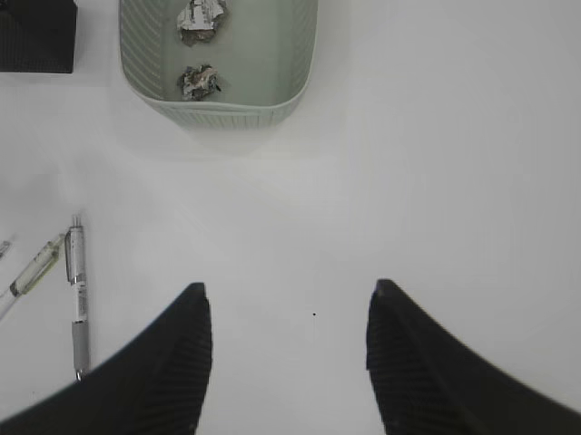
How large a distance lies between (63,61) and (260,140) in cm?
19.8

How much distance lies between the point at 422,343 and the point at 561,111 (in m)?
0.455

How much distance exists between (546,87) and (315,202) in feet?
0.862

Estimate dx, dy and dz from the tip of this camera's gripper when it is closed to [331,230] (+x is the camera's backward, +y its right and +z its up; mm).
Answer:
(-304, 39, -4)

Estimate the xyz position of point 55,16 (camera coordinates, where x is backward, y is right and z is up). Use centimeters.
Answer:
(-40.4, -21.3, 16.6)

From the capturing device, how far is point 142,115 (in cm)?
43.4

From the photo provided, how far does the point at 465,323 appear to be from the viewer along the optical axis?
0.418m

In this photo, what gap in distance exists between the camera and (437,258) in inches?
16.74

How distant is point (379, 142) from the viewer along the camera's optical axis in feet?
1.439

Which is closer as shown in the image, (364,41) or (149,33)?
(149,33)

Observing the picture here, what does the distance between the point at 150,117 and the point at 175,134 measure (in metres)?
0.030

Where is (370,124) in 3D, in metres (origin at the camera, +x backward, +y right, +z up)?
(-0.441, 0.078, 0.075)

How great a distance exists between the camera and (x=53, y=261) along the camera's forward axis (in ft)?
1.345

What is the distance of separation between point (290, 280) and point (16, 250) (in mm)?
252

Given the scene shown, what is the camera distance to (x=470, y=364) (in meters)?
0.078

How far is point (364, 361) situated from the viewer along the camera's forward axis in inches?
16.12

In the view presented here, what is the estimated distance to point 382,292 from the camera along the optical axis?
0.108 meters

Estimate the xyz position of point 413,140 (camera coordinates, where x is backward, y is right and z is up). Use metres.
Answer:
(-0.440, 0.119, 0.059)

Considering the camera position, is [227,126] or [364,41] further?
[364,41]

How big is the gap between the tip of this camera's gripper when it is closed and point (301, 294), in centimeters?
30.1

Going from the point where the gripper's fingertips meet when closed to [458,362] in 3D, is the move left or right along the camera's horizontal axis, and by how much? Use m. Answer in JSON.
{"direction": "right", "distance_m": 0.030}

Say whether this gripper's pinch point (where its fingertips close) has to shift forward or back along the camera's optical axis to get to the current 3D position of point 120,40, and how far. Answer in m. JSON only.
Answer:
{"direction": "forward", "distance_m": 0.225}

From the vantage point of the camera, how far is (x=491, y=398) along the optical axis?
2.64 inches

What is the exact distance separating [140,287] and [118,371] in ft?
1.171
